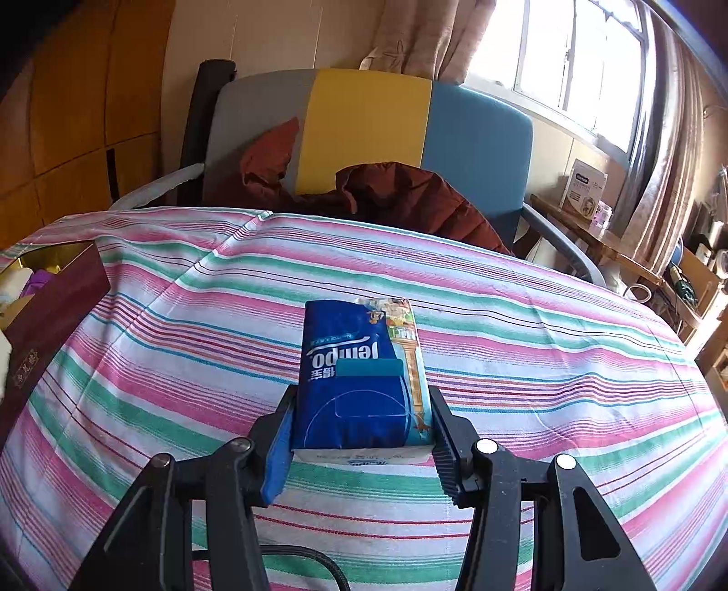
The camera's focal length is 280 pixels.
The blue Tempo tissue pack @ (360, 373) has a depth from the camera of 10.5 centimetres.
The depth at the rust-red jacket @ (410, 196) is 47.9 centimetres.
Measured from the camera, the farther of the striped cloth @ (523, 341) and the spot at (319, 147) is the spot at (319, 147).
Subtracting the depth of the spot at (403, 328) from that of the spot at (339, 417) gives -2.7 centimetres.
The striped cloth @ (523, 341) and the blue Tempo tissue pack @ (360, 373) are 18.9 centimetres apart.
